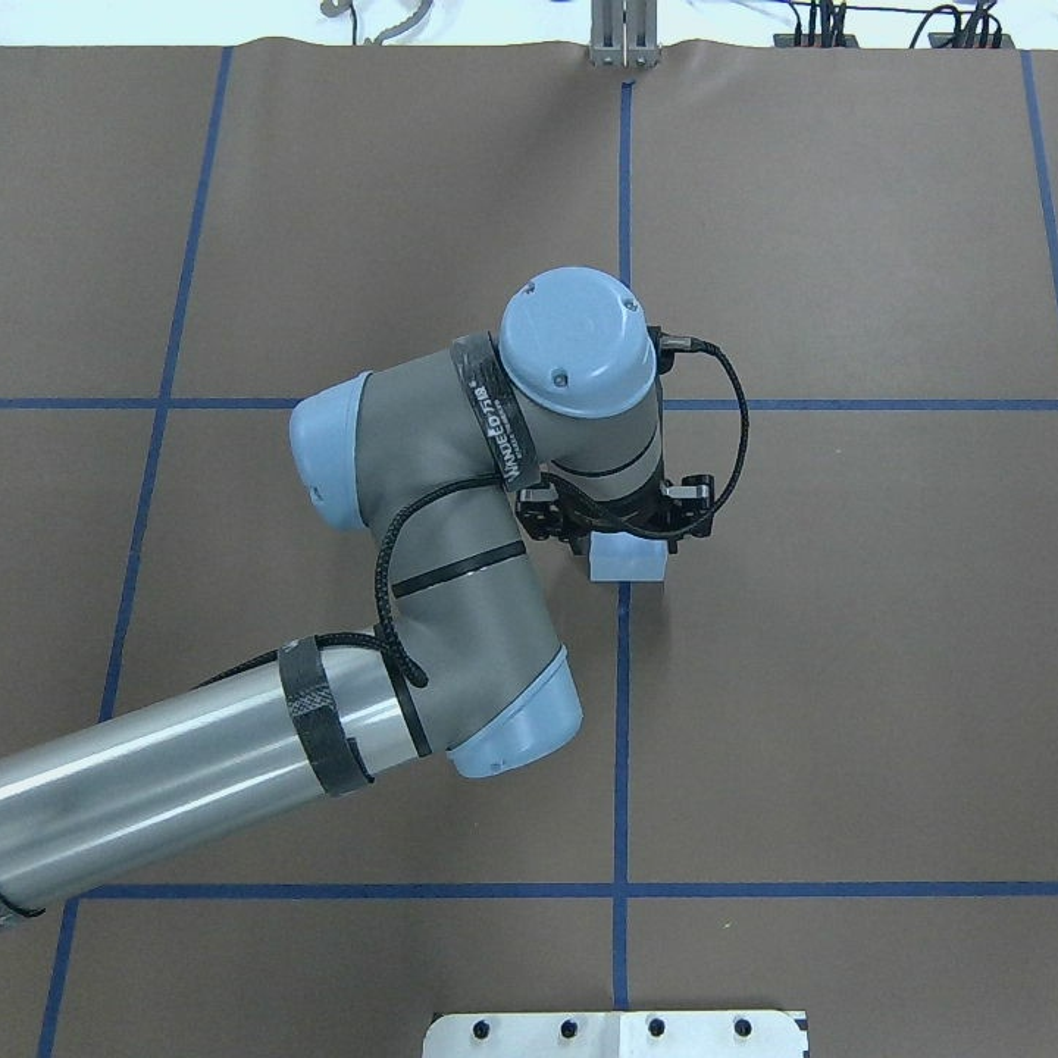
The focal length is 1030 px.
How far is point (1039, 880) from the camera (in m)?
0.763
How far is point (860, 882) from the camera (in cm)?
76.1
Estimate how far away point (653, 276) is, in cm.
94.4
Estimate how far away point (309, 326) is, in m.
0.926
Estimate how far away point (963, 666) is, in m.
0.822
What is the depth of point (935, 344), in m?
0.928
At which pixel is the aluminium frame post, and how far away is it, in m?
(623, 33), 0.992 m
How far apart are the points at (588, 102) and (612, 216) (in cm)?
13.7
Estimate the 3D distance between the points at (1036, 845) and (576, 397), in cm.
51.5
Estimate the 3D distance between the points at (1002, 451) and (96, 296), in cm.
82.3
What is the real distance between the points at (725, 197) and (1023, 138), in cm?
30.6
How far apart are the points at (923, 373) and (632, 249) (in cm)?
29.1
